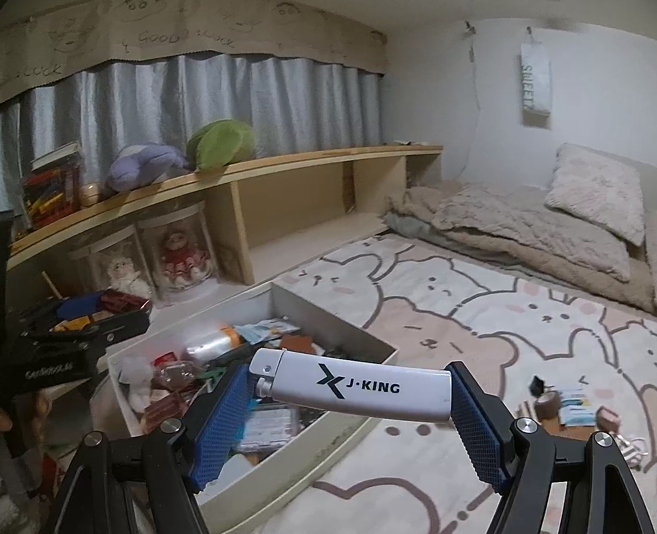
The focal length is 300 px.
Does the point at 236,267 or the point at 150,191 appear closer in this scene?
the point at 150,191

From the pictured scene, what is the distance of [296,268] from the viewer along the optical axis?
2.531ft

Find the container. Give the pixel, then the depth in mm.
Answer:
(322, 324), 437 mm

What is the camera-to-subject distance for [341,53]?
1.047 m

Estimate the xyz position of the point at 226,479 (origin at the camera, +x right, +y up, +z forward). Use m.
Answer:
(-0.102, -0.200, 0.218)

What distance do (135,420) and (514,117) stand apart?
1.458 metres

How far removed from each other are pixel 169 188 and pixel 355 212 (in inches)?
34.83

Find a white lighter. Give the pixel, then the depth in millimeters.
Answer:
(356, 384), 100 millimeters

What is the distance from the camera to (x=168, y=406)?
28.4 centimetres

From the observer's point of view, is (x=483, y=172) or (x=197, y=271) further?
(x=483, y=172)

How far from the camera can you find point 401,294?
0.681 m

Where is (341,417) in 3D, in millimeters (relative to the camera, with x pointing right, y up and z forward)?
(11, -156, 282)

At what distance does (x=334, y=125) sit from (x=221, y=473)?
1.241 meters

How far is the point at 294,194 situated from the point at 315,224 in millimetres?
155

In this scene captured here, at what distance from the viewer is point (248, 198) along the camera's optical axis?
0.918 m

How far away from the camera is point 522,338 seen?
1.619 feet

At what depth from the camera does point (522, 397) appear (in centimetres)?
36.8

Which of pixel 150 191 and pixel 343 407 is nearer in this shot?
pixel 343 407

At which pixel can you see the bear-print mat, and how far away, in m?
(491, 322), 0.557 m

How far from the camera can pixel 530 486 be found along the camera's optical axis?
40 mm
